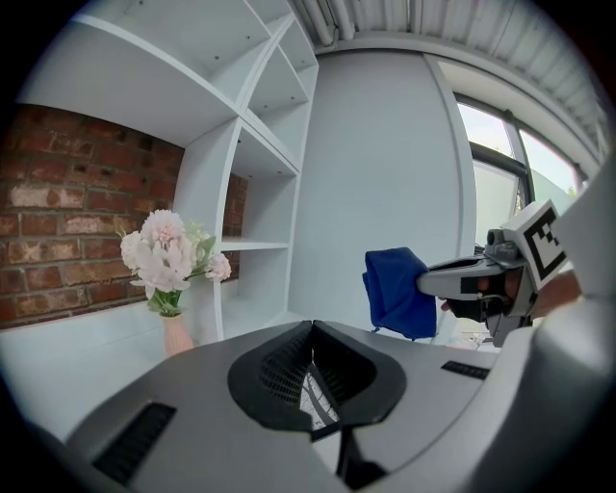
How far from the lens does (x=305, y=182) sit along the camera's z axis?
2.557ft

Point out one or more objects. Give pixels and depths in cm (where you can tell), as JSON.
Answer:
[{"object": "flowers", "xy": [168, 255]}, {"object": "cloth", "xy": [399, 294], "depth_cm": 16.2}]

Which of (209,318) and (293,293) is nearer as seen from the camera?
(209,318)

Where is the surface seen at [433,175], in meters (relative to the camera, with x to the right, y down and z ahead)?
(0.605, -0.358, 0.541)

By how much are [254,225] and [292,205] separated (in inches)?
6.53

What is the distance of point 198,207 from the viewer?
23.7cm

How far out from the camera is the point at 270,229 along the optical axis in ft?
1.605

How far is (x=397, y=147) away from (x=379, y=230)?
0.449 meters

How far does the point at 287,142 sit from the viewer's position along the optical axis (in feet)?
1.479

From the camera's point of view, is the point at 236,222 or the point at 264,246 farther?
the point at 236,222

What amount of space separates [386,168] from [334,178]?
26.9 cm

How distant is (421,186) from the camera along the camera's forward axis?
0.568m

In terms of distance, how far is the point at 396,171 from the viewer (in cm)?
60.4

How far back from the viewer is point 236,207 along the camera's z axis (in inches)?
23.50

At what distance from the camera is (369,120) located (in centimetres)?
62.2

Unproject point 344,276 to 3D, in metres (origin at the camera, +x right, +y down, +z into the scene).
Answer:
(0.173, 0.144, 0.722)

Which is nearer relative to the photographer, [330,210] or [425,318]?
[425,318]

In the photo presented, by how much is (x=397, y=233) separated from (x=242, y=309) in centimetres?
72.2
